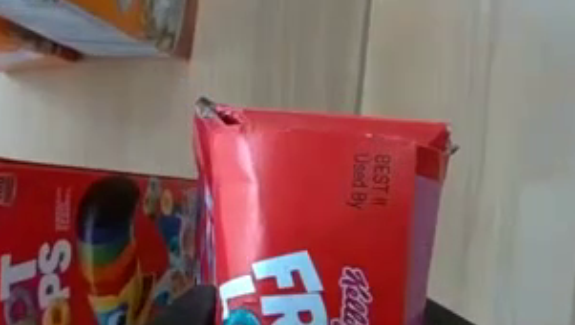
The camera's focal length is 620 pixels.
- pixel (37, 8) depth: 17.6 centimetres.
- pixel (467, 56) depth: 36.0 centimetres.
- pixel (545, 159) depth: 34.6 centimetres.
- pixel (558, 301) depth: 33.9 centimetres.
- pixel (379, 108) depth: 37.0 centimetres.
